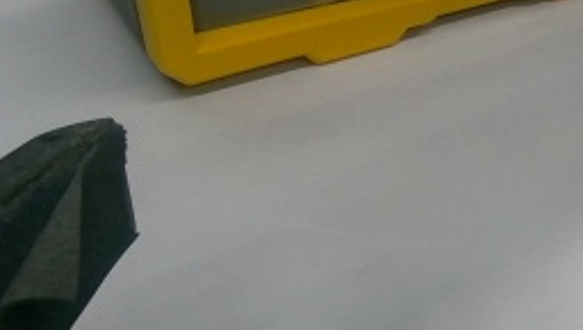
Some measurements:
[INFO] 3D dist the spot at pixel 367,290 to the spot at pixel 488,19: 22.2 centimetres
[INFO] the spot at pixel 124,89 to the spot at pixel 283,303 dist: 13.8 centimetres
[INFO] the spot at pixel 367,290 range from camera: 15.5 centimetres
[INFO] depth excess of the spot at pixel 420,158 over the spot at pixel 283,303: 5.1 centimetres
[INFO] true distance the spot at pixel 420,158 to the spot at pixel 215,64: 10.0 centimetres
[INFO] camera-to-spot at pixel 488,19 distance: 30.2 centimetres
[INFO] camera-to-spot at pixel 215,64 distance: 22.7 centimetres
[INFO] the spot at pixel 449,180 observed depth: 19.3 centimetres
